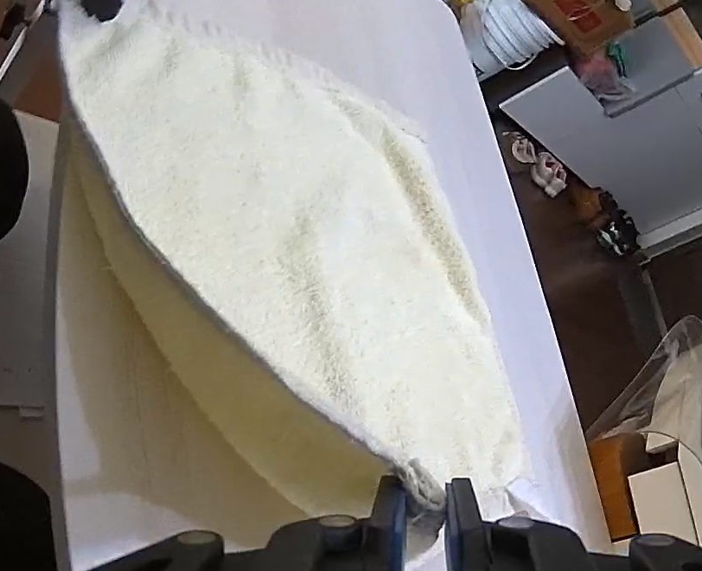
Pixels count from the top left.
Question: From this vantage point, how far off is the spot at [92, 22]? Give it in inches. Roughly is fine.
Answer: Close to 10 inches.

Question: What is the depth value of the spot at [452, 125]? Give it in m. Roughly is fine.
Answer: The spot at [452, 125] sits about 0.50 metres away.

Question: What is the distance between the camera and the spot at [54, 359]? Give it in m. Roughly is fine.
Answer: Around 0.18 metres.

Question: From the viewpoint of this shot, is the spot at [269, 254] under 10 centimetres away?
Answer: no

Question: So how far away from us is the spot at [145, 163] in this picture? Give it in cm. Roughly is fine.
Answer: 24 centimetres or so.

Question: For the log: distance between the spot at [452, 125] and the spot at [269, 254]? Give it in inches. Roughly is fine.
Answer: Roughly 11 inches in a straight line.

